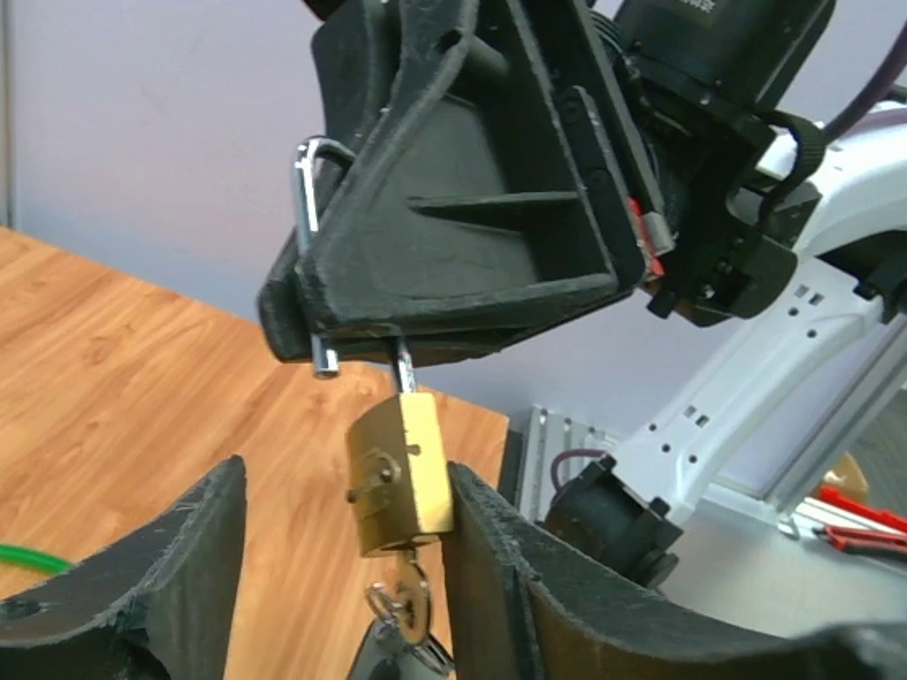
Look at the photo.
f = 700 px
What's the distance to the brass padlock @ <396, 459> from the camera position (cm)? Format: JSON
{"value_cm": 12.2}
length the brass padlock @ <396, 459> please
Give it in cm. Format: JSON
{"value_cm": 2.6}
